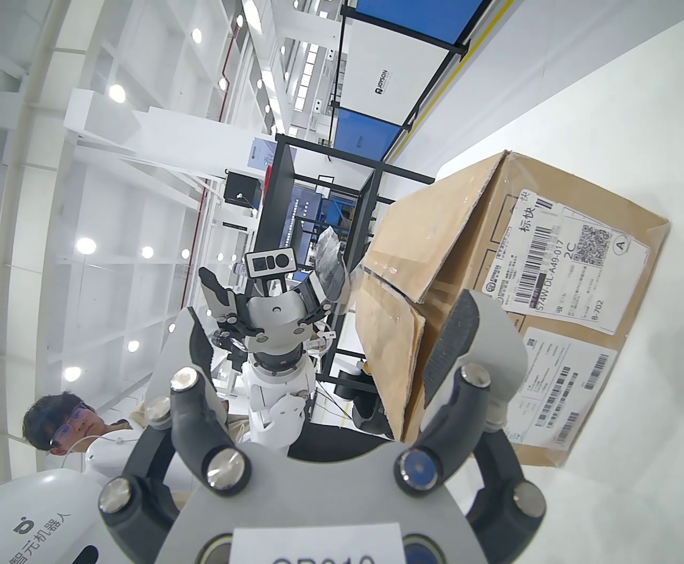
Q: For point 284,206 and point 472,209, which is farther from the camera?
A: Point 284,206.
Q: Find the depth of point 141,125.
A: 321.1 cm.
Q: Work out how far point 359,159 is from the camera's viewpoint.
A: 81.1 cm.
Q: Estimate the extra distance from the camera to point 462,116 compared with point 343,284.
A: 146.6 cm.
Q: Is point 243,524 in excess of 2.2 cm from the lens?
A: Yes.
